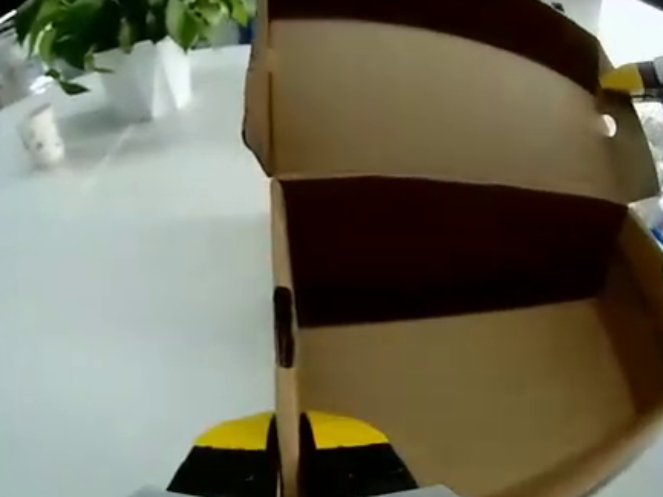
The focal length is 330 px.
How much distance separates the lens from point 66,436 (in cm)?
12.0

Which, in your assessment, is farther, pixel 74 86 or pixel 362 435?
pixel 74 86

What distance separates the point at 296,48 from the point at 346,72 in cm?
3.6

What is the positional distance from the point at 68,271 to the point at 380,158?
0.850 ft

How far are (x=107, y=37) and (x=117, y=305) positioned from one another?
34.3 cm

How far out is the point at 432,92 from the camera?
187mm

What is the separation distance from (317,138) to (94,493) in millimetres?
240

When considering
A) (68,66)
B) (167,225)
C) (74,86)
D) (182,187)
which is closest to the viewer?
(167,225)

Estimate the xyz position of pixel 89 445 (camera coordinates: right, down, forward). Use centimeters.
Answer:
(-13.7, 11.4, 12.2)

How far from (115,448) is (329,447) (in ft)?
0.464

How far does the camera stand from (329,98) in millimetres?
175

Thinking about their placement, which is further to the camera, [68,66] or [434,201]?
[68,66]

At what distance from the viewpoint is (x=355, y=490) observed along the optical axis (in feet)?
0.192

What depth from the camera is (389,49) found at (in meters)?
0.185

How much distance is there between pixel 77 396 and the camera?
0.140 meters

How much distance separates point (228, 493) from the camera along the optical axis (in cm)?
5.5

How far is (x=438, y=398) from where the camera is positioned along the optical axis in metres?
0.170

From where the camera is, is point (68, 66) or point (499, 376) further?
point (68, 66)

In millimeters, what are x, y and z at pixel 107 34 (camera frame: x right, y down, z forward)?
(-263, -277, 264)

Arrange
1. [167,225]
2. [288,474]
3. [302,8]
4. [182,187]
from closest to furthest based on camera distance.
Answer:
[288,474] < [302,8] < [167,225] < [182,187]

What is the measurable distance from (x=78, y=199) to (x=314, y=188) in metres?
0.299

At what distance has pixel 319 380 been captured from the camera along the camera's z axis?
6.80 inches

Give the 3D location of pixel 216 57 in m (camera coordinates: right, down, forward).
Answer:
(-0.283, -0.510, 0.706)
